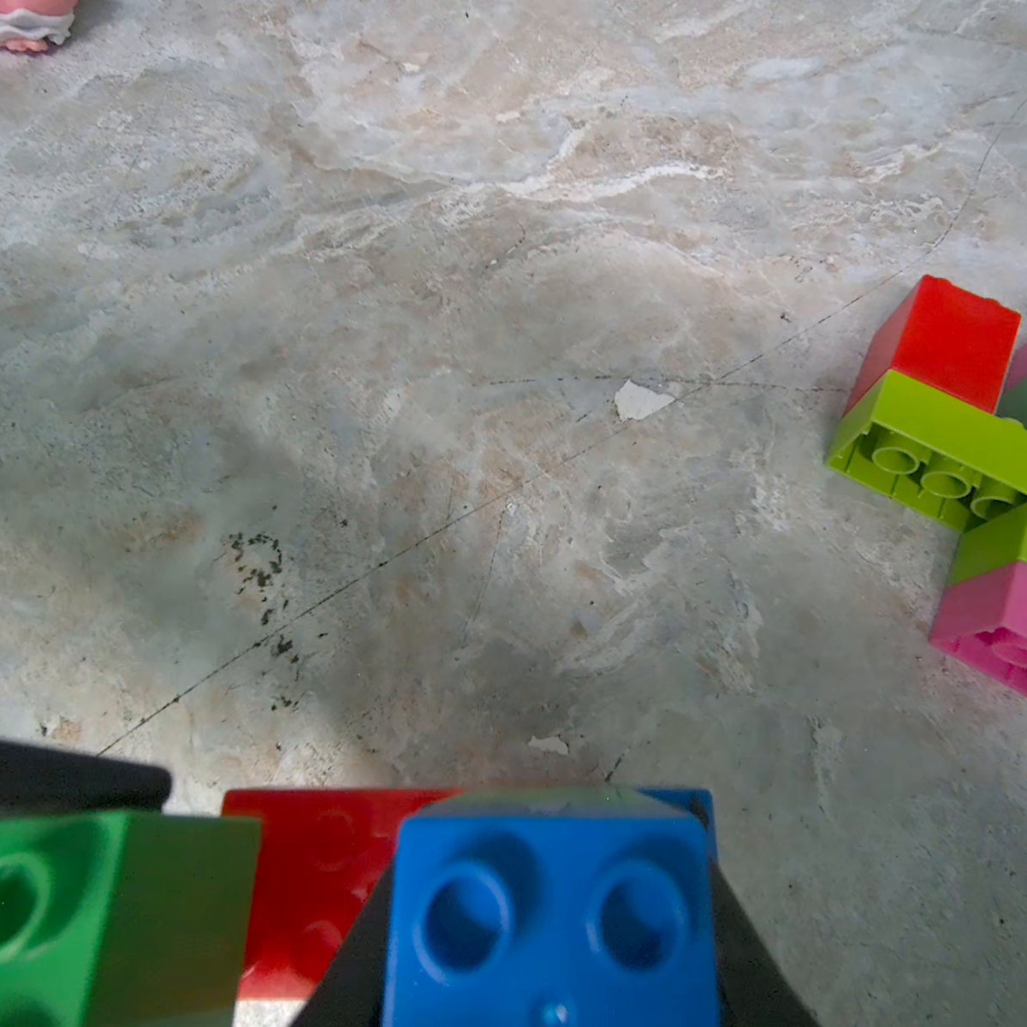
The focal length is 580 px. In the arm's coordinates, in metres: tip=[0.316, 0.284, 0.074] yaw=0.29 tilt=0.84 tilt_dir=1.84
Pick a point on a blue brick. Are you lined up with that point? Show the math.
Blue brick: at (548, 896)
Spot straight below the gripper: (540, 837)
Error right in the image: about -0.001 m
Error up in the image: about 0.000 m
Image right, in the arm's axes = (cos(yaw), sin(yaw)) = (cos(0.29), sin(0.29)) = (0.958, 0.286)
Image up, in the arm's axes = (-sin(yaw), cos(yaw)) = (-0.286, 0.958)
Move = error right * image right + error up * image up = -0.001 * (0.958, 0.286) + 0.000 * (-0.286, 0.958) = (-0.001, 0.000) m
Target = tip + move = (0.316, 0.284) + (-0.001, 0.000) = (0.315, 0.284) m
Length of the move = sqrt((-0.001)^2 + 0.000^2) = 0.001 m
Lined up (within 0.02 m)? 0.001 < 0.02, so yes
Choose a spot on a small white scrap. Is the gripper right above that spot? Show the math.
Small white scrap: at (638, 400)
Spot straight below the gripper: (540, 837)
Error right in the image: about 0.037 m
Error up in the image: about 0.124 m
Image right, in the arm's axes = (cos(yaw), sin(yaw)) = (cos(0.29), sin(0.29)) = (0.958, 0.286)
Image up, in the arm's axes = (-sin(yaw), cos(yaw)) = (-0.286, 0.958)
Move = error right * image right + error up * image up = 0.037 * (0.958, 0.286) + 0.124 * (-0.286, 0.958) = (0.000, 0.129) m
Target = tip + move = (0.316, 0.284) + (0.000, 0.129) = (0.316, 0.413) m
Length of the move = sqrt(0.000^2 + 0.129^2) = 0.129 m
Lined up (within 0.02 m)? 0.129 >= 0.02, so no
